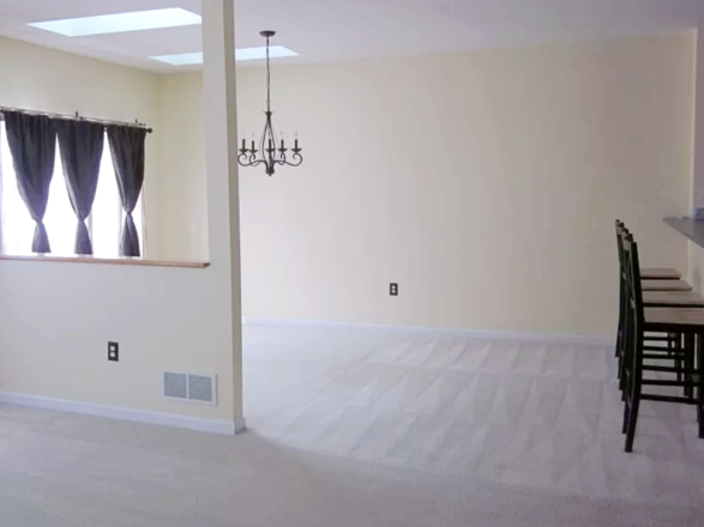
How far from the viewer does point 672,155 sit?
581cm

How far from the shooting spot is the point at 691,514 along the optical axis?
2981 millimetres

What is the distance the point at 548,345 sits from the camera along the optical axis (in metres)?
6.09

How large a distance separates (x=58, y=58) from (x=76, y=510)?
12.9ft

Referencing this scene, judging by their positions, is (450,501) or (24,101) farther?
(24,101)

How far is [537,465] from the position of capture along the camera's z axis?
3501 mm

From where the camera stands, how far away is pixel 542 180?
6129mm

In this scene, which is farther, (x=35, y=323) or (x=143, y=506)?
(x=35, y=323)

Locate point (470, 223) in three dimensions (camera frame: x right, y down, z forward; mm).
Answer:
(929, -315, 6333)

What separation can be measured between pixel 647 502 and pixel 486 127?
3.68m

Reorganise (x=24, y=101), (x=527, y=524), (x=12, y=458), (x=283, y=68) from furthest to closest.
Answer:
1. (x=283, y=68)
2. (x=24, y=101)
3. (x=12, y=458)
4. (x=527, y=524)

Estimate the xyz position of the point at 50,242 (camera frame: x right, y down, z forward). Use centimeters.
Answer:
(-223, -16, 589)

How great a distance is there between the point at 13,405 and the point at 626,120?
453cm

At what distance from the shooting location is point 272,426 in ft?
13.4

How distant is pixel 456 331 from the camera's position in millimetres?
6455

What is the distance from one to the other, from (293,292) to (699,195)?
129 inches

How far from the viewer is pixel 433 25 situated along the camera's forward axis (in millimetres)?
5194

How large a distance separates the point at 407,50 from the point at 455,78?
1.42 feet

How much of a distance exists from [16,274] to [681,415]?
12.0 ft

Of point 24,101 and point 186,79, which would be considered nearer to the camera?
point 24,101

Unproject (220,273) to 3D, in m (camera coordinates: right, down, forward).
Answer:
(-0.64, 0.05, 3.91)

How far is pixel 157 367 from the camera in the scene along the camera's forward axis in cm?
412

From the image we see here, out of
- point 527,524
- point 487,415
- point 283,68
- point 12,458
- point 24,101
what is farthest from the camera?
point 283,68
